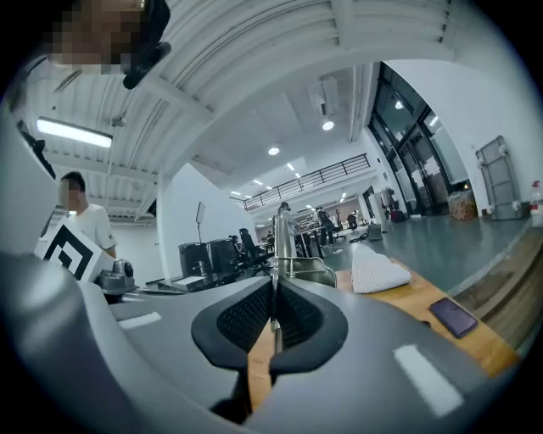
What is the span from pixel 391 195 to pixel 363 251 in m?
5.274

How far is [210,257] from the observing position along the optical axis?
2791 mm

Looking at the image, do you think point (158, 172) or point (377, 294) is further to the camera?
point (158, 172)

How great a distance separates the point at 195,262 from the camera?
2.193 metres

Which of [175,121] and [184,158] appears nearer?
[175,121]

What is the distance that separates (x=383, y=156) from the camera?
3950 millimetres

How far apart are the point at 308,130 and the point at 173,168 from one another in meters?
5.666

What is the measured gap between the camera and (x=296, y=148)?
589.0 cm

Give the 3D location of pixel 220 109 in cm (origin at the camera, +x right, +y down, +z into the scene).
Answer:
(-64.1, -128.3, 122.6)

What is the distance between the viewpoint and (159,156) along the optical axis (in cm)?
171.3

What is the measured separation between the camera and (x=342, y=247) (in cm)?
325.7

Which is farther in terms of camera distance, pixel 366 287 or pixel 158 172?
pixel 158 172

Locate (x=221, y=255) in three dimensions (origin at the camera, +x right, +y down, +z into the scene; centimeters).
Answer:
(-122.7, 97.2, 287.1)

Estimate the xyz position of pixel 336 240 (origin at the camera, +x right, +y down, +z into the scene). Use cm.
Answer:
(236.7, 94.1, 444.3)

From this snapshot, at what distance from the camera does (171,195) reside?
206.1 cm

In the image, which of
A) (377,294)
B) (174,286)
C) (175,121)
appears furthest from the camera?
(175,121)

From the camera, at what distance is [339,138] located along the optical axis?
549.0 centimetres

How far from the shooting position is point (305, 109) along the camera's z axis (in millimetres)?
4083

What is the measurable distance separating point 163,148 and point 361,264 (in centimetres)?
285.6

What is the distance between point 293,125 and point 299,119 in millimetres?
342

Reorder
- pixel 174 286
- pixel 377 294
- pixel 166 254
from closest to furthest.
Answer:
pixel 377 294
pixel 174 286
pixel 166 254

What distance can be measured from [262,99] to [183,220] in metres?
2.484

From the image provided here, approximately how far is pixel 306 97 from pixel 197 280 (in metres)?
5.861
